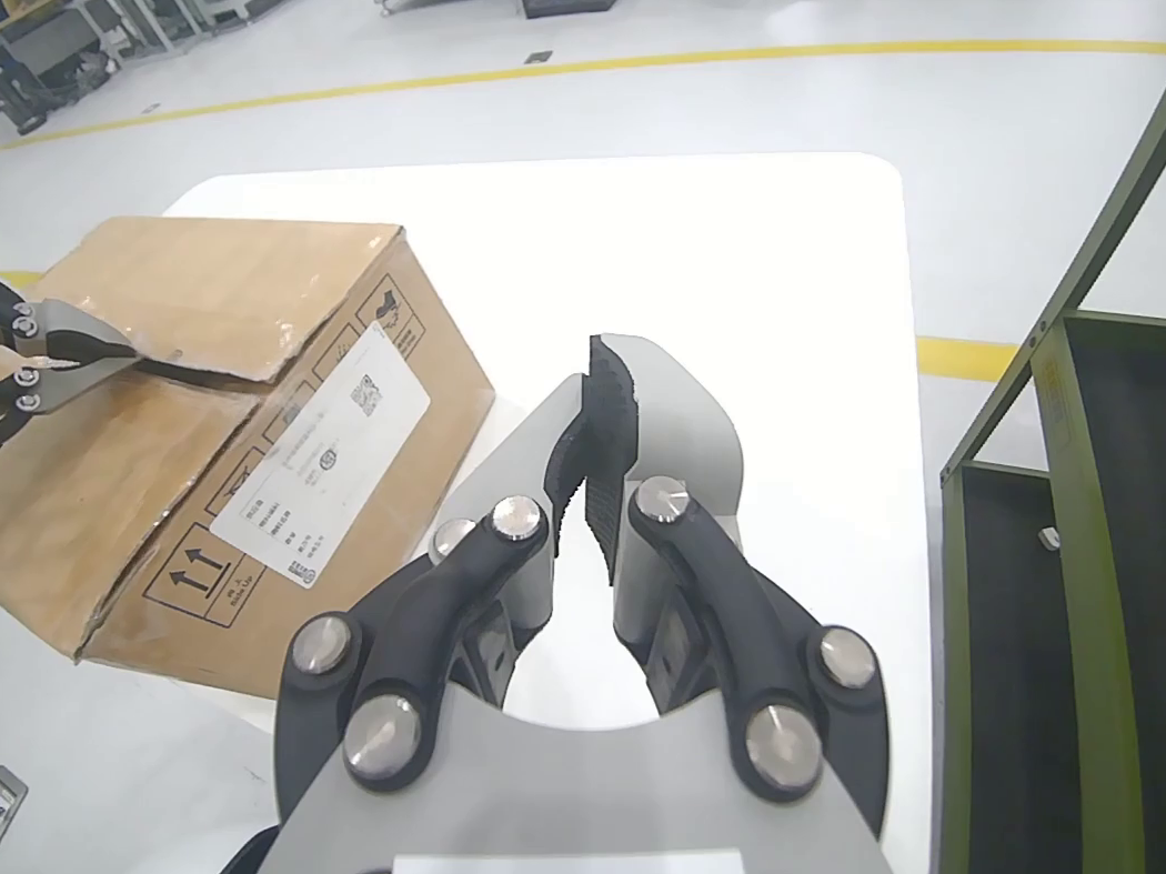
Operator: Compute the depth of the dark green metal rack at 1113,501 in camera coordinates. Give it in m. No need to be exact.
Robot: Roughly 0.43 m from the viewpoint.
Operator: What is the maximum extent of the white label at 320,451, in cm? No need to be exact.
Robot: About 13 cm, I think.
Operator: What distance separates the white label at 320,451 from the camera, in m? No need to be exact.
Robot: Maybe 0.28 m.
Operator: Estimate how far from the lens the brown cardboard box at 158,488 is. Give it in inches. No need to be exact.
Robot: 9 in.
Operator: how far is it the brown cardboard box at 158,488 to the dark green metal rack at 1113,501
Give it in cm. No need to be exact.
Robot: My estimate is 68 cm.
